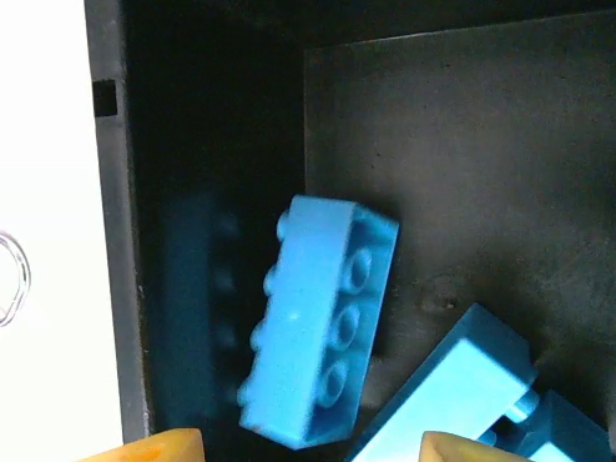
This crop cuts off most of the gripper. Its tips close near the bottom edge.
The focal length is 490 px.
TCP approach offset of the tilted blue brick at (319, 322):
4.2 cm
